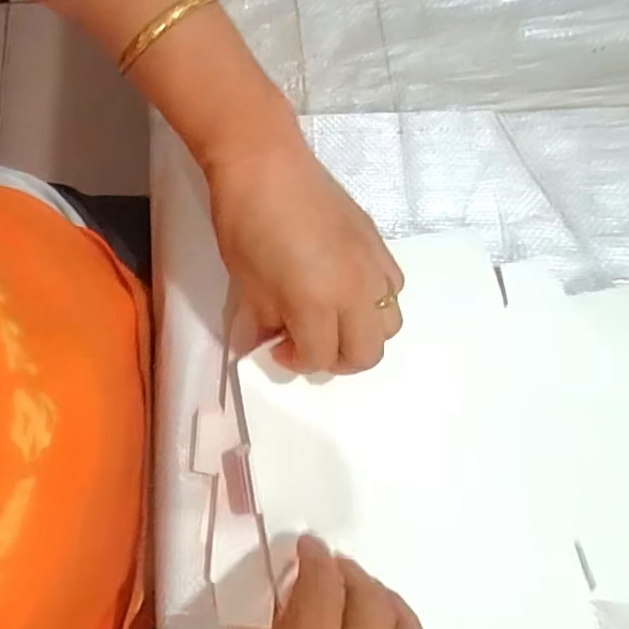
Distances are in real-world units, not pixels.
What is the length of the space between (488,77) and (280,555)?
32.8 centimetres

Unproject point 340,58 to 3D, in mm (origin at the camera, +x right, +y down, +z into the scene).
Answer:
(18, -183, 412)

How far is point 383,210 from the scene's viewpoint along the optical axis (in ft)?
1.33

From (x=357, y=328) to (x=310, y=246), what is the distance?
0.05 m

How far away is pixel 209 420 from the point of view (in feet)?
1.22

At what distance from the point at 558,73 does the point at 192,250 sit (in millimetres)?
279

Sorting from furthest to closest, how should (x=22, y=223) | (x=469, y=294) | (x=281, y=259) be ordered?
1. (x=469, y=294)
2. (x=22, y=223)
3. (x=281, y=259)

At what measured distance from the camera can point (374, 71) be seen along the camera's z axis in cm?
41.2

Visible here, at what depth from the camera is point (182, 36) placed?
26.6 cm

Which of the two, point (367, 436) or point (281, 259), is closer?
point (281, 259)

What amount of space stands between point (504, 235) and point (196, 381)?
21.6cm

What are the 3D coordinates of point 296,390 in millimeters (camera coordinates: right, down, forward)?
(-13, 41, 369)

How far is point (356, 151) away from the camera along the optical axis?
0.40 m

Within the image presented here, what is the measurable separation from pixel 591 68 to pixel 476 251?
157 mm

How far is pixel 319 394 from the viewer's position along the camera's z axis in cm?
37.2

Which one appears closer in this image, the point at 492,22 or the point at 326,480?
the point at 326,480

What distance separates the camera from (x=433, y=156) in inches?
16.08

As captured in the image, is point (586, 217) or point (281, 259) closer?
point (281, 259)

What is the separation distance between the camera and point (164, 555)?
1.213 ft

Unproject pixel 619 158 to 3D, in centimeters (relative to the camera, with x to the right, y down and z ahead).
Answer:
(19.9, -10.7, 41.6)

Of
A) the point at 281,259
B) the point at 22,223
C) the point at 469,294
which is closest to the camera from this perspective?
the point at 281,259

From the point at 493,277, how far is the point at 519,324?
0.03 m

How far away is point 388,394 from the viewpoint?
380mm
